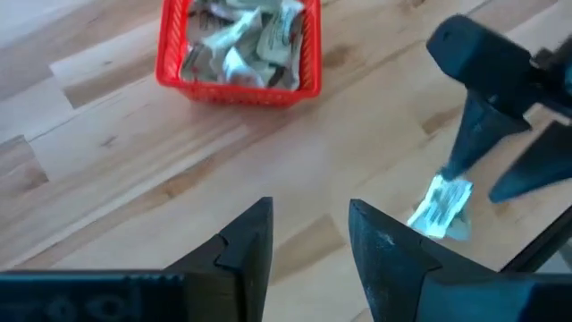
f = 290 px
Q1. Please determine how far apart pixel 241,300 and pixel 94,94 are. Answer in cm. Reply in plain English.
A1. distance from pixel 241,300 to pixel 94,94 is roughly 24.5 cm

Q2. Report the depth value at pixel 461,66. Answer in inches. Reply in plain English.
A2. Seen from the camera, pixel 461,66 lies at a depth of 6.5 in.

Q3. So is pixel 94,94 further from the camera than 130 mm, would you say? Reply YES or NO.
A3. YES.

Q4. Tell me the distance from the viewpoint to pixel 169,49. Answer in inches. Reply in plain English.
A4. From the lens, pixel 169,49 is about 8.0 in away.

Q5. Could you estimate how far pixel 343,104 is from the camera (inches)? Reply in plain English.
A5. Pixel 343,104 lies at roughly 10.8 in from the camera.

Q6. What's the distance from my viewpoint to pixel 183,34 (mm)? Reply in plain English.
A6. The camera sees pixel 183,34 at a depth of 229 mm.

